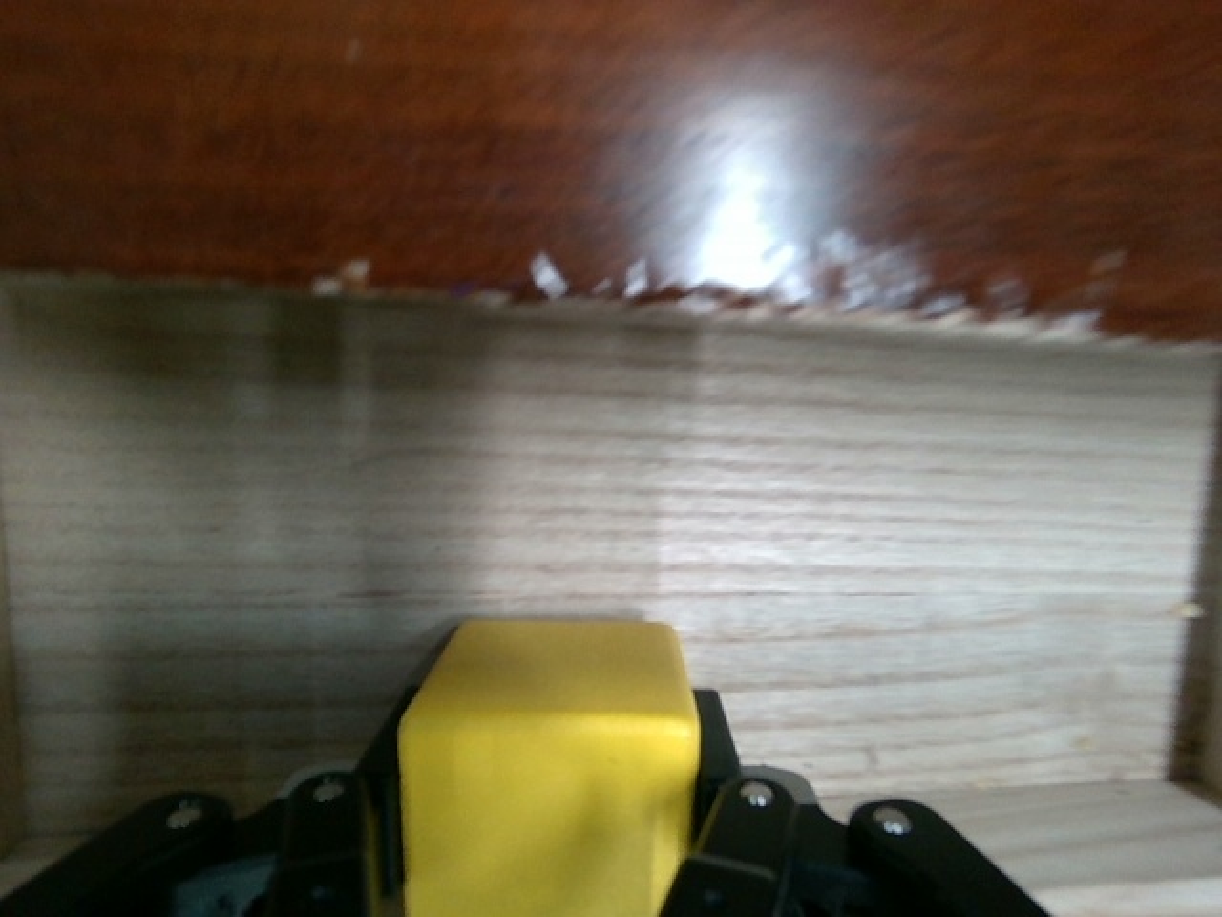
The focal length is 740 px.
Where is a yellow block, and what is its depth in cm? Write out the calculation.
Location: (548, 734)
Endpoints: (401, 768), (695, 768)
Apparent span = 695 - 401 = 294 px
Real span ≈ 4.9 cm
Distance from the camera = focal length × real span / apparent span = 740 × 4.9 / 294 = 12.3 cm
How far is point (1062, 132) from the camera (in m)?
0.090
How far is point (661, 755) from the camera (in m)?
0.123
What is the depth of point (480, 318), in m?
0.164
